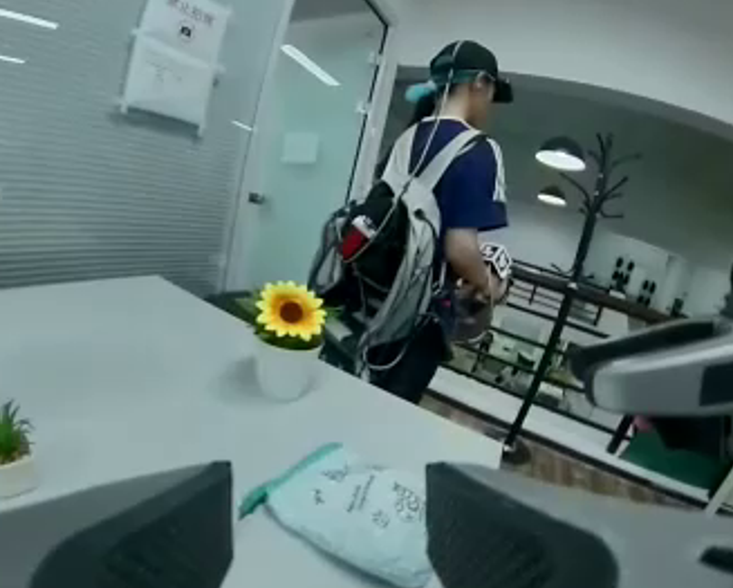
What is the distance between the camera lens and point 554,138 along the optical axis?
289.9cm

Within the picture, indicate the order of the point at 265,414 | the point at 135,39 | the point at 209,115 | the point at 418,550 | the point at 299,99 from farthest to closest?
the point at 299,99, the point at 209,115, the point at 135,39, the point at 265,414, the point at 418,550

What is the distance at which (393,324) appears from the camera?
781mm

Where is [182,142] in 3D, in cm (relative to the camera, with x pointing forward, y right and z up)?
(103.9, -64.3, 54.3)

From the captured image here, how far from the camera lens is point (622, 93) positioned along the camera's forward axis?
1.595 metres

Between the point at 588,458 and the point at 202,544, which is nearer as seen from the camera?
the point at 202,544

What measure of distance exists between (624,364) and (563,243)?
393.2 centimetres

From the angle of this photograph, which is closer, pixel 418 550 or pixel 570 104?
pixel 418 550

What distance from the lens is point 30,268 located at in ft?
2.307

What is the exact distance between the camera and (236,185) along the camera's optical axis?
133.6 centimetres

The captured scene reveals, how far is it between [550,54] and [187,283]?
2374mm

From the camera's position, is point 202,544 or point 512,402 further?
point 512,402

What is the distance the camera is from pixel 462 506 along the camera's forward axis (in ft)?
0.241

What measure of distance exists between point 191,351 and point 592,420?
2356mm

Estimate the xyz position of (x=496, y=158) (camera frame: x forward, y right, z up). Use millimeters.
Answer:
(755, 311, 321)

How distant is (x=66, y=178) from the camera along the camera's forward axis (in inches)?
28.74

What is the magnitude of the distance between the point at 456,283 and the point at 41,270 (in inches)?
46.76

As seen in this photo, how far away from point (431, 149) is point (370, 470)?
72.8cm

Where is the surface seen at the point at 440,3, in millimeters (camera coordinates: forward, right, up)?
(1894, 540, 1983)

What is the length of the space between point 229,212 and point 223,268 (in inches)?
9.98

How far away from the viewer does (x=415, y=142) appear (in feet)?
2.751

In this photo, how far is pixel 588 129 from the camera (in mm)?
2569

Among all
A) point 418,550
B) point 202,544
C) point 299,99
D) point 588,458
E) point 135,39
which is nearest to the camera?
point 202,544
